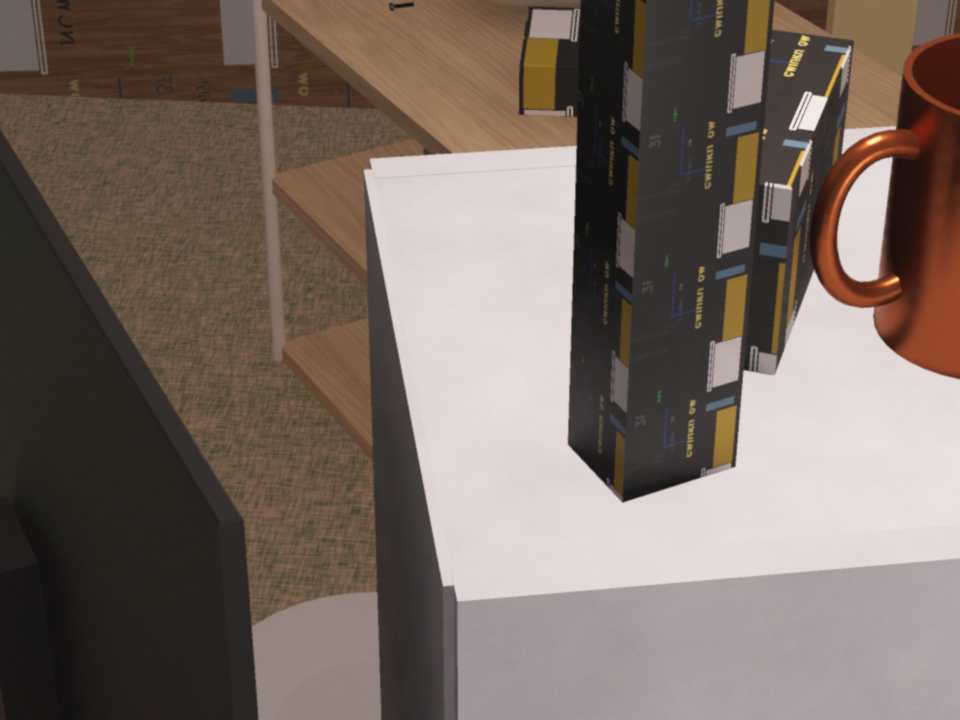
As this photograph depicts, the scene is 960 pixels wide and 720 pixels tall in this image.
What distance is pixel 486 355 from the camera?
31.23 inches

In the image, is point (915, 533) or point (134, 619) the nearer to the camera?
point (915, 533)

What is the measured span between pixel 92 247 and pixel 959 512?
1146 mm

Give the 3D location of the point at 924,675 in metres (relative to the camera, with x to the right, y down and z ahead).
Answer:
(0.150, 0.106, 0.718)

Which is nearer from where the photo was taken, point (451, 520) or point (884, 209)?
point (451, 520)

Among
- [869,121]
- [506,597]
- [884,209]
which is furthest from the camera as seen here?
[869,121]

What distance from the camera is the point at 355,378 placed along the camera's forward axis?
1.56m

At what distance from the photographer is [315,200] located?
1.49 m

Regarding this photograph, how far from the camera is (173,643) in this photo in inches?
28.62

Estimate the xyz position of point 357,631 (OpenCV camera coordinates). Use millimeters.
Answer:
(-76, 169, 1324)

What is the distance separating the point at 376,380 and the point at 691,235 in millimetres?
289

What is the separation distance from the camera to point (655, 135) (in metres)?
0.64

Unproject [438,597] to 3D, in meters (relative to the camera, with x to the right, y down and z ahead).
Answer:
(-0.014, 0.078, 0.700)

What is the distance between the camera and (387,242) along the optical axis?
2.833 ft

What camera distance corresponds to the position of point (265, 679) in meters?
1.29

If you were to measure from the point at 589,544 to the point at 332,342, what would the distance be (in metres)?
0.92

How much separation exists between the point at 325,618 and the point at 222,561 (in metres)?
0.70

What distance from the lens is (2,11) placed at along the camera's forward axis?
347.5cm

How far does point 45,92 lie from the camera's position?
3.56 meters

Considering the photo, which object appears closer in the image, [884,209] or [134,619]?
[134,619]

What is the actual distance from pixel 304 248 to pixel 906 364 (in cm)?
100.6

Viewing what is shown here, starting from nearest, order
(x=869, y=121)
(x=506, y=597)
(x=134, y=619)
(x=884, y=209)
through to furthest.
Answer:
(x=506, y=597), (x=134, y=619), (x=884, y=209), (x=869, y=121)

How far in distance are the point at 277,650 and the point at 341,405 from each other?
0.885ft
